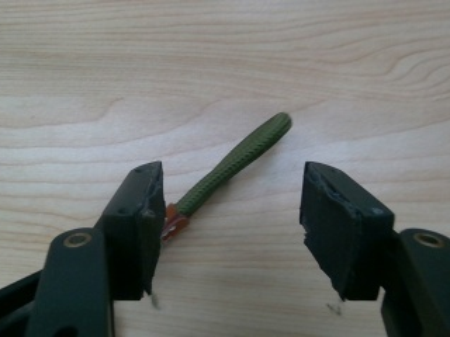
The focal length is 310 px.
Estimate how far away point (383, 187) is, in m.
0.147
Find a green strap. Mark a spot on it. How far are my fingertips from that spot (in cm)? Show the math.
Where the fingertips would meet: at (233, 186), depth ≈ 11.2 cm
Green strap: at (265, 136), depth ≈ 13.3 cm
Forward = object depth − fingertip depth = 13.3 − 11.2 = 2.1 cm
Right of the fingertips ≈ 1.6 cm
Down from the fingertips ≈ -2.0 cm
Distance = √(forward² + right² + down²) = √(2.1² + 1.6² + (-2.0)²) = 3.3 cm
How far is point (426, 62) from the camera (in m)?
0.157
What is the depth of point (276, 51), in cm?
16.6
